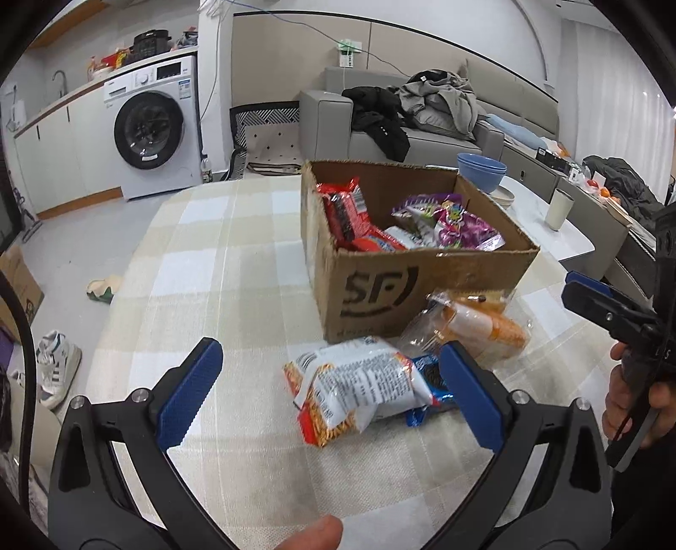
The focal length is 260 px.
| viewer distance to the cardboard box @ (405,291) (centimeters) | 23 |
| spatial distance the checked table @ (203,262) to the point at (366,64) (centimeters) | 274 |
| distance camera to the checked table @ (203,262) (centimeters) | 36 |
| the point at (253,162) z distance from camera (centimeters) | 223 |
| distance the white-and-orange crinkled bag @ (355,389) to the cardboard box @ (405,291) (centimeters) | 10 |
